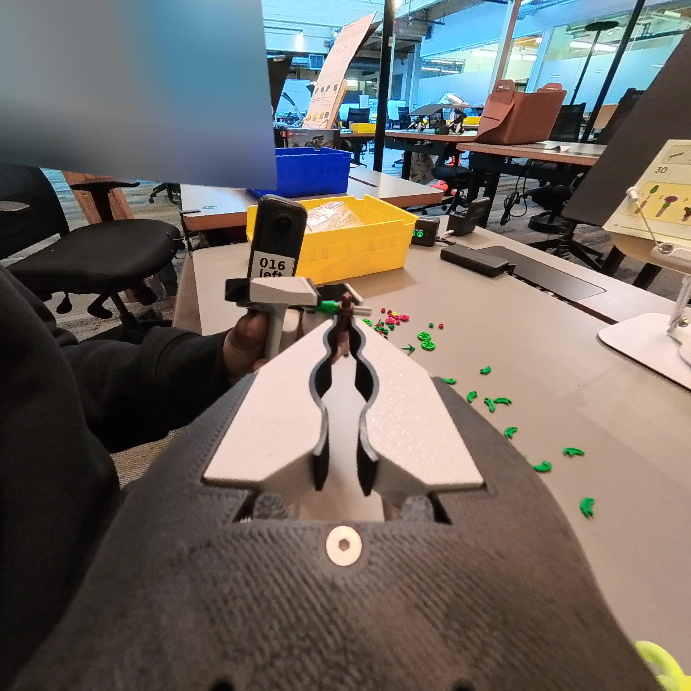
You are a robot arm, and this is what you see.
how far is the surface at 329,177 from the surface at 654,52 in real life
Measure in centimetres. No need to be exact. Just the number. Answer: 633
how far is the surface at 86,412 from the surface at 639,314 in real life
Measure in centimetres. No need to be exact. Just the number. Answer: 76
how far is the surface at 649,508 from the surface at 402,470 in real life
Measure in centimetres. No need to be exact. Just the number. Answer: 32
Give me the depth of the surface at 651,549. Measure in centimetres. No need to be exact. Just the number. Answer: 22
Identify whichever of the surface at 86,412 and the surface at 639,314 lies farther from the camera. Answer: surface at 639,314
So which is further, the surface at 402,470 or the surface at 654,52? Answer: surface at 654,52
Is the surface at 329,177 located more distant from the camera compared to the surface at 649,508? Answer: Yes
